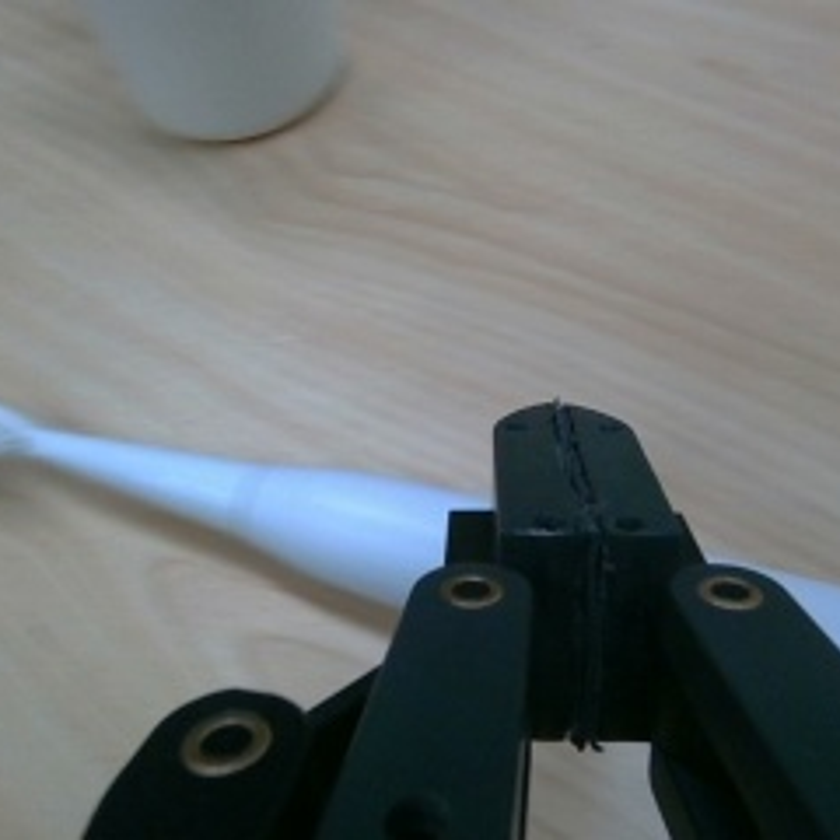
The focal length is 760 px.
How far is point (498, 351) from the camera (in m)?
0.189
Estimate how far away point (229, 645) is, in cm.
15.2
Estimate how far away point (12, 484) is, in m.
0.175
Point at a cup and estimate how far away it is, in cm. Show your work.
Position in the image: (229, 61)
Opposite edges: (120, 70), (337, 70)
Apparent span = 337 − 120 = 217 px
Actual span ≈ 6.4 cm
Depth = focal length × actual span / apparent span = 760 × 6.4 / 217 = 22.4 cm
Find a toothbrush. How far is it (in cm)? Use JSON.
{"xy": [351, 526], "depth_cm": 14.7}
